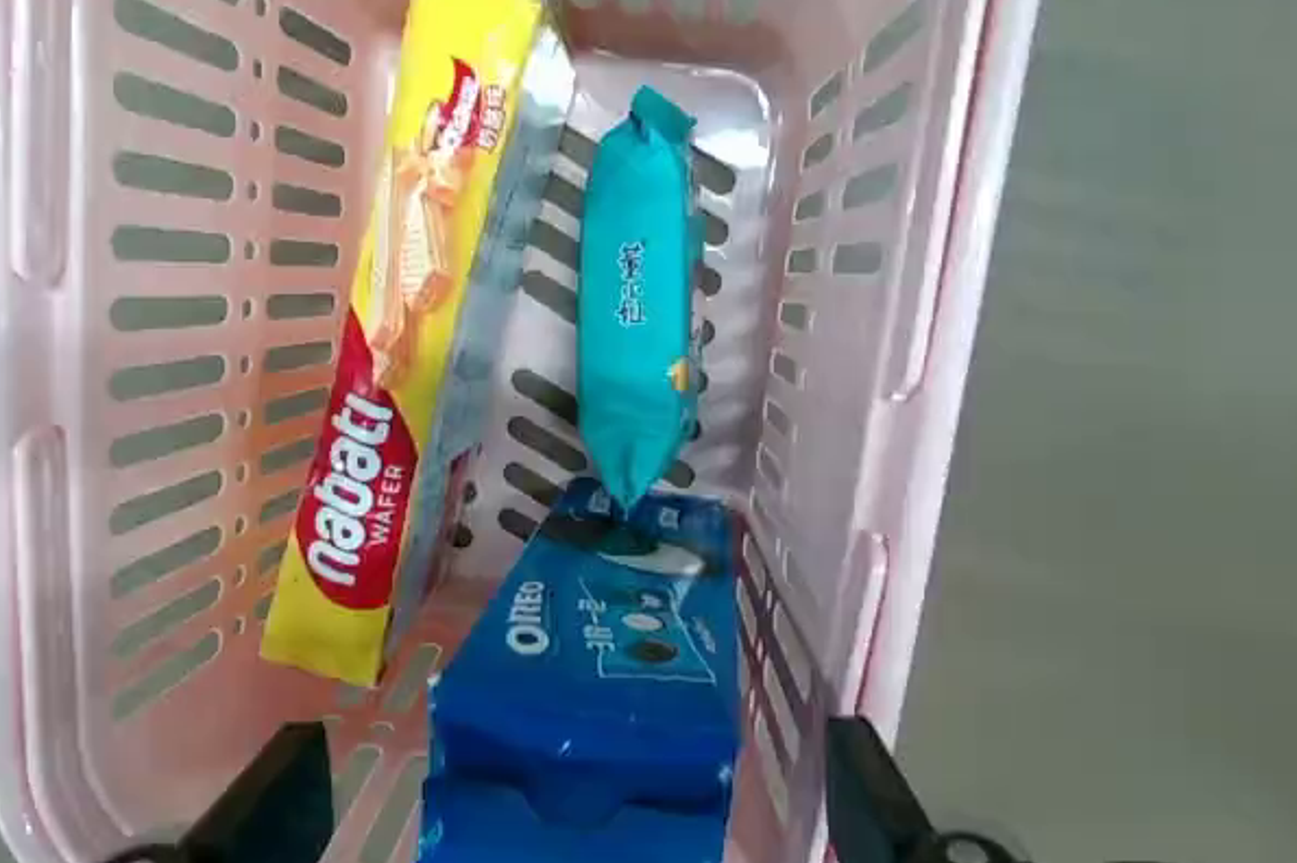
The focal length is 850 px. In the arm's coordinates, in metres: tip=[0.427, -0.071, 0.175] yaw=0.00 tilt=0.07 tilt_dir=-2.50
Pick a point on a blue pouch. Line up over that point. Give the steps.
Blue pouch: at (585, 776)
Going straight down, the gripper lands at: (584, 724)
Gap right in the image ≈ 0.000 m
Gap up in the image ≈ -0.009 m
Image right, in the arm's axes = (cos(yaw), sin(yaw)) = (cos(0.00), sin(0.00)) = (1.000, 0.000)
Image up, in the arm's axes = (-sin(yaw), cos(yaw)) = (0.000, 1.000)
Move = gap right · image right + gap up · image up = 0.000 · (1.000, 0.000) + (-0.009) · (0.000, 1.000) = (0.000, -0.009) m
Goal = tip + move = (0.427, -0.071) + (0.000, -0.009) = (0.427, -0.080) m
Distance to move = √(0.000² + (-0.009)²) = 0.009 m
Lined up before moving (within 0.02 m)? 0.009 < 0.02, so yes
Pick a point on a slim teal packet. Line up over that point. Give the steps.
Slim teal packet: at (644, 327)
Going straight down, the gripper lands at: (584, 724)
Gap right in the image ≈ 0.006 m
Gap up in the image ≈ 0.068 m
Image right, in the arm's axes = (cos(yaw), sin(yaw)) = (cos(0.00), sin(0.00)) = (1.000, 0.000)
Image up, in the arm's axes = (-sin(yaw), cos(yaw)) = (0.000, 1.000)
Move = gap right · image right + gap up · image up = 0.006 · (1.000, 0.000) + 0.068 · (0.000, 1.000) = (0.006, 0.068) m
Goal = tip + move = (0.427, -0.071) + (0.006, 0.068) = (0.433, -0.003) m
Distance to move = √(0.006² + 0.068²) = 0.068 m
Lined up before moving (within 0.02 m)? 0.068 ≥ 0.02, so no
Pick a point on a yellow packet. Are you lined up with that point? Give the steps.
Yellow packet: at (397, 439)
Going straight down, the gripper lands at: (584, 724)
Gap right in the image ≈ -0.058 m
Gap up in the image ≈ 0.041 m
Image right, in the arm's axes = (cos(yaw), sin(yaw)) = (cos(0.00), sin(0.00)) = (1.000, 0.000)
Image up, in the arm's axes = (-sin(yaw), cos(yaw)) = (0.000, 1.000)
Move = gap right · image right + gap up · image up = -0.058 · (1.000, 0.000) + 0.041 · (0.000, 1.000) = (-0.058, 0.041) m
Goal = tip + move = (0.427, -0.071) + (-0.058, 0.041) = (0.369, -0.030) m
Distance to move = √((-0.058)² + 0.041²) = 0.071 m
Lined up (within 0.02 m)? 0.071 ≥ 0.02, so no
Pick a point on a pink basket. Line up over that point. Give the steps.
Pink basket: at (59, 341)
Going straight down, the gripper lands at: (584, 724)
Gap right in the image ≈ -0.117 m
Gap up in the image ≈ 0.070 m
Image right, in the arm's axes = (cos(yaw), sin(yaw)) = (cos(0.00), sin(0.00)) = (1.000, 0.000)
Image up, in the arm's axes = (-sin(yaw), cos(yaw)) = (0.000, 1.000)
Move = gap right · image right + gap up · image up = -0.117 · (1.000, 0.000) + 0.070 · (0.000, 1.000) = (-0.117, 0.070) m
Goal = tip + move = (0.427, -0.071) + (-0.117, 0.070) = (0.310, -0.001) m
Distance to move = √((-0.117)² + 0.070²) = 0.136 m
Lined up before moving (within 0.02 m)? 0.136 ≥ 0.02, so no
